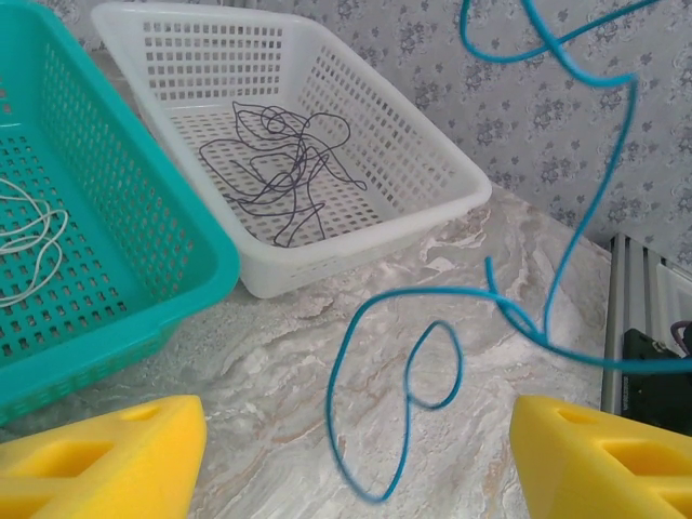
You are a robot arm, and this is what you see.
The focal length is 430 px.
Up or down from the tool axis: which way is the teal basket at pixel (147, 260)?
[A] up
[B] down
[B]
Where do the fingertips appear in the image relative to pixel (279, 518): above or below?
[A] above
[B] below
[A]
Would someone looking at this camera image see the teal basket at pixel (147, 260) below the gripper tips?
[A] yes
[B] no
[B]
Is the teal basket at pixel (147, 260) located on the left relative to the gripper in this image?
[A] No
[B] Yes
[B]
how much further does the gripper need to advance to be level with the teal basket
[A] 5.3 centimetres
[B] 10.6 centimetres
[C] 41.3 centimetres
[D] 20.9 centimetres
[D]
